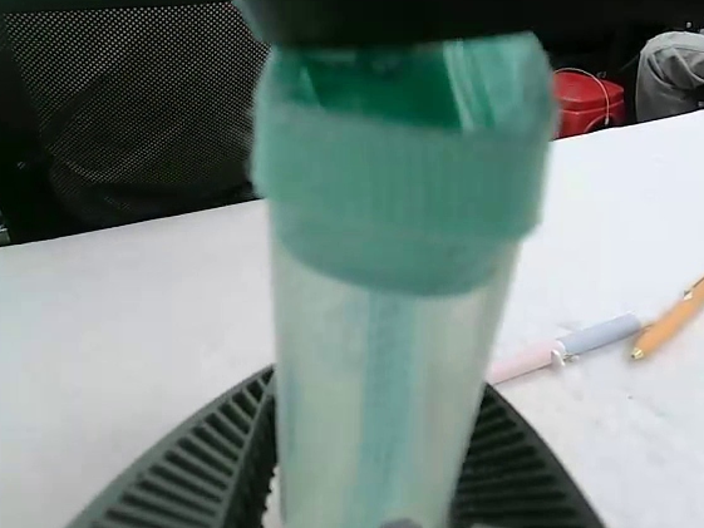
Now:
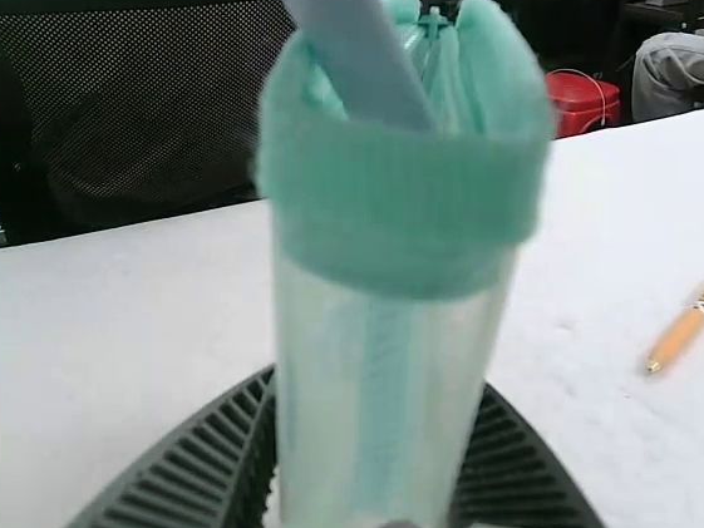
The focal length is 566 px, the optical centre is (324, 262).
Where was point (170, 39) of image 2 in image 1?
[172, 37]
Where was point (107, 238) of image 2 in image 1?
[109, 236]
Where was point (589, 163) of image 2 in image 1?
[591, 162]
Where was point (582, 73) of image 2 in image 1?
[586, 72]
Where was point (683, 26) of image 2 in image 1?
[687, 26]
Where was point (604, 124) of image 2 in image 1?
[607, 124]
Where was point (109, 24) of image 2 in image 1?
[112, 21]
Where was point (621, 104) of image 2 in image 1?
[625, 104]
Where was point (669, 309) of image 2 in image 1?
[670, 309]
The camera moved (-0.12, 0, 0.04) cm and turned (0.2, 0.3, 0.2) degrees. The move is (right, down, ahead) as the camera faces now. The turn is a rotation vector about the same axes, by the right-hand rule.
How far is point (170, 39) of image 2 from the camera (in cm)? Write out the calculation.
Match in image 1: (172, 37)
Lens distortion: small
Without the rotation = (172, 37) rotated by (-0.2, -0.3, -0.2) degrees = (168, 40)
Parallax in x = 168 - 170 = -2 px, too small to triangulate
Depth by eye ≈ 53.7 cm
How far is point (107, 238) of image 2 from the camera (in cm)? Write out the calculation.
Match in image 1: (109, 236)
Lens distortion: small
Without the rotation = (109, 236) rotated by (-0.2, -0.3, -0.2) degrees = (106, 239)
Parallax in x = 106 - 107 = -1 px, too small to triangulate
Depth by eye ≈ 45.5 cm
